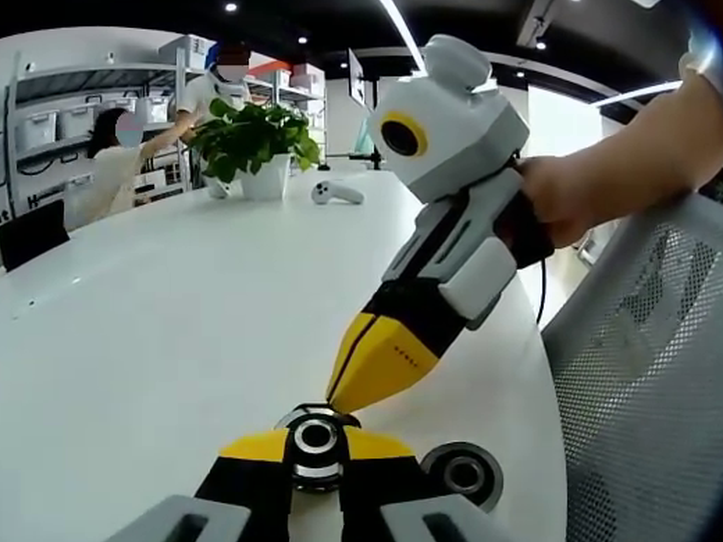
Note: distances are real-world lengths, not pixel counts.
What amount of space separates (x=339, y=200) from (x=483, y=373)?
0.625 meters

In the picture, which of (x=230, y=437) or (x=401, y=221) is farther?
(x=401, y=221)

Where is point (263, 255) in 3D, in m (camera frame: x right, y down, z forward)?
(-0.130, -0.023, 0.376)

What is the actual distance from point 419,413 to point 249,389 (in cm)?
10.4

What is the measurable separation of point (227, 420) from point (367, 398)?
82 millimetres

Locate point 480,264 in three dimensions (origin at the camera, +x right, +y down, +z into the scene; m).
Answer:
(0.050, -0.003, 0.118)

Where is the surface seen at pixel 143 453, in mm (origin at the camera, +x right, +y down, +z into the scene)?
(-114, 97, 101)

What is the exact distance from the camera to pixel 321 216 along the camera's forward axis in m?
0.585

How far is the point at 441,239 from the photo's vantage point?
0.149 m

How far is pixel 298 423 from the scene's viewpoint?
117 millimetres

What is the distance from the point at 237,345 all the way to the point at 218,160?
2.146ft

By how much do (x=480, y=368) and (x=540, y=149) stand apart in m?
5.909

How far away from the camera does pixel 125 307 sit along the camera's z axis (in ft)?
0.764

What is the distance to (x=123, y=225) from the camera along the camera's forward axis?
23.25 inches

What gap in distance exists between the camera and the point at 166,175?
2222 millimetres

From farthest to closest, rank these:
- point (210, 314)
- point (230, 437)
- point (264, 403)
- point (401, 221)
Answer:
point (401, 221), point (210, 314), point (264, 403), point (230, 437)

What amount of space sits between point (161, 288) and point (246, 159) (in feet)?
1.696

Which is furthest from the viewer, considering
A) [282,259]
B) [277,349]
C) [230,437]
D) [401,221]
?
[401,221]

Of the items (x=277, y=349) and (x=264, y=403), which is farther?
(x=277, y=349)

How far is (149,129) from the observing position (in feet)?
5.287

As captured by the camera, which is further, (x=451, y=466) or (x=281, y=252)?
(x=281, y=252)

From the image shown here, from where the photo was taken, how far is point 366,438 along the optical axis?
0.307ft

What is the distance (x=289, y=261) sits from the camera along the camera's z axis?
13.99 inches
